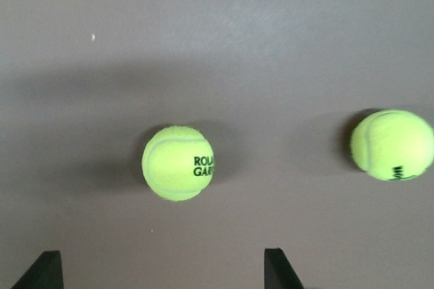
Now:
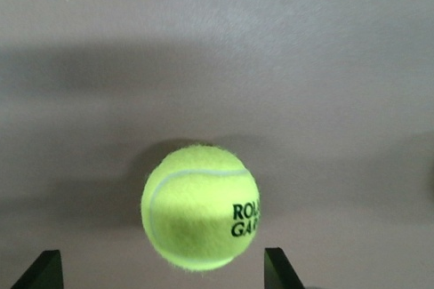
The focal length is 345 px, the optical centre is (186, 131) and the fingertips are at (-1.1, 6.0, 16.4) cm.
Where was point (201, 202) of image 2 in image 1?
[175, 156]
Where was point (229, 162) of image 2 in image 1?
[193, 134]
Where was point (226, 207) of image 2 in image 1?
[190, 159]
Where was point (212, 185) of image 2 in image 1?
[182, 146]
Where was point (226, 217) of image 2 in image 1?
[190, 164]
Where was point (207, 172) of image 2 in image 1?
[178, 139]
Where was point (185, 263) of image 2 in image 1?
[168, 194]
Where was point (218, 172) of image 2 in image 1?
[185, 139]
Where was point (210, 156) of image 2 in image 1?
[181, 131]
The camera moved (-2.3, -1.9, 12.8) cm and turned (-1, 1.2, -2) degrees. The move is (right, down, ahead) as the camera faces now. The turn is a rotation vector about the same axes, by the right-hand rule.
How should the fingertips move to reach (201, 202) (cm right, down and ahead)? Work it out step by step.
Same point in image 1: (175, 156)
Lens distortion: small
Without the rotation = (175, 156) rotated by (1, -1.2, 2) degrees = (167, 149)
Shift in y = 149 - 202 = -53 px
Pixels from centre = 149 - 131 = 18 px
Depth = (focal length × move down - pixels from centre × move ahead) / shift = (345 × (-1.9) - 18 × 12.8) / (-53) = (-655.5 - 230.4) / (-53) = -885.9 / (-53) = 16.7 cm
Right of the camera = (x - centre x) × depth / focal length = (201 - 186) × 16.7 / 345 = 0.7 cm
Down from the camera = (y - centre y) × depth / focal length = (202 - 131) × 16.7 / 345 = 3.4 cm
Offset = (right, down, depth) - fingertips = (0.7, 3.4, 16.7) - (-1.1, 6.0, 16.4) = (1.8, -2.6, 0.3) cm
Between the fingers? no
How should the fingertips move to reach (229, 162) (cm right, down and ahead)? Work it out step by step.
Same point in image 1: (193, 134)
Lens distortion: small
Without the rotation = (193, 134) rotated by (1, -1.2, 2) degrees = (186, 128)
Shift in x = 186 - 229 = -43 px
Pixels from centre = 186 - 186 = 0 px
Depth = (focal length × move right - pixels from centre × move ahead) / shift = (345 × (-2.3) - 0 × 12.8) / (-43) = (-793.5 - 0) / (-43) = -793.5 / (-43) = 18.5 cm
Right of the camera = (x - centre x) × depth / focal length = (229 - 186) × 18.5 / 345 = 2.3 cm
Down from the camera = (y - centre y) × depth / focal length = (162 - 131) × 18.5 / 345 = 1.7 cm
Offset = (right, down, depth) - fingertips = (2.3, 1.7, 18.5) - (-1.1, 6.0, 16.4) = (3.4, -4.3, 2.1) cm
Between the fingers? no
